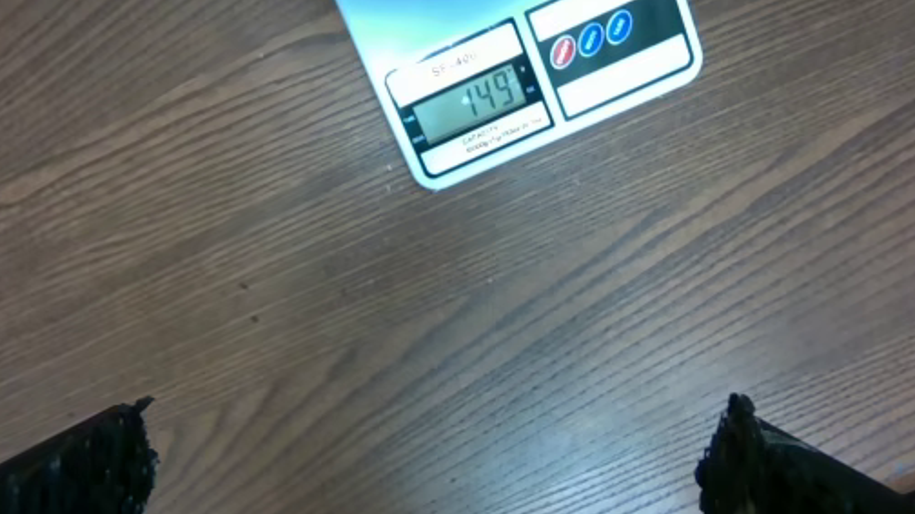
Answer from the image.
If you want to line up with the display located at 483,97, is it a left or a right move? Right.
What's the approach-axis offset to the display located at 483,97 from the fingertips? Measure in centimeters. 21.8 centimeters.
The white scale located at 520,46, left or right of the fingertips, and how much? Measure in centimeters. 3.9 centimeters to the right.
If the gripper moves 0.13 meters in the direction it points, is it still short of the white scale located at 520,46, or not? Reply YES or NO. YES.
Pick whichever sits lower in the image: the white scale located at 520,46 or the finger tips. The finger tips.
